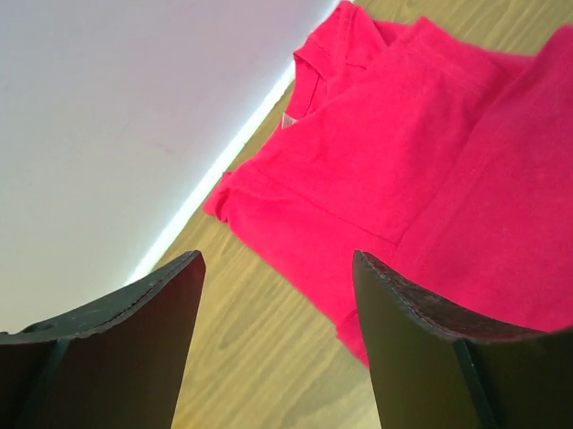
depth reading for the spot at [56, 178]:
33 cm.
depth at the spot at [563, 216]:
21 cm.
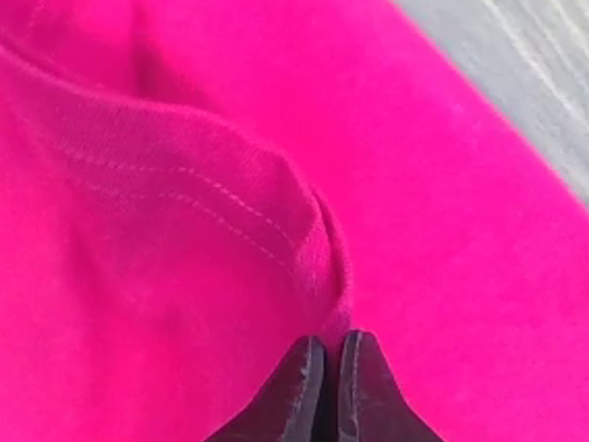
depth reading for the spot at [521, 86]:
22 cm.
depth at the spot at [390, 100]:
20 cm.
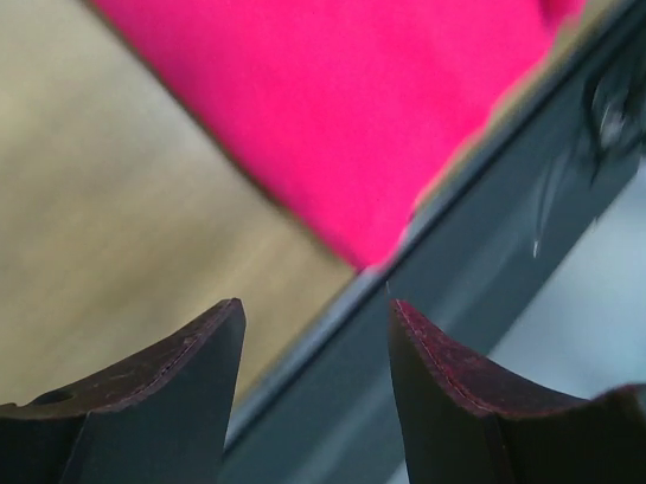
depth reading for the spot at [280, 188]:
18 cm.
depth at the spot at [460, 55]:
22 cm.
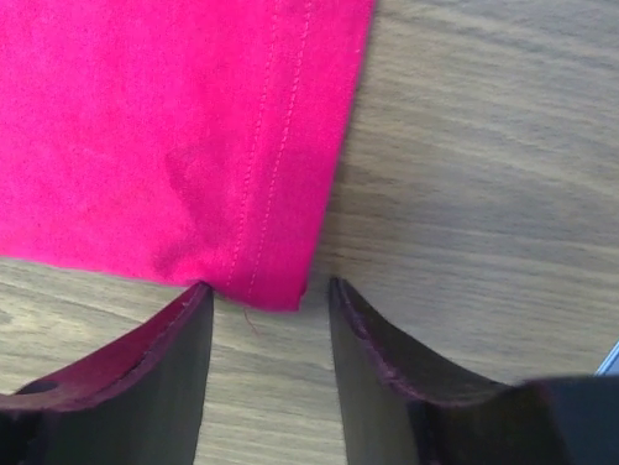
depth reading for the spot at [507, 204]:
13 cm.
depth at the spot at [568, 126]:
12 cm.
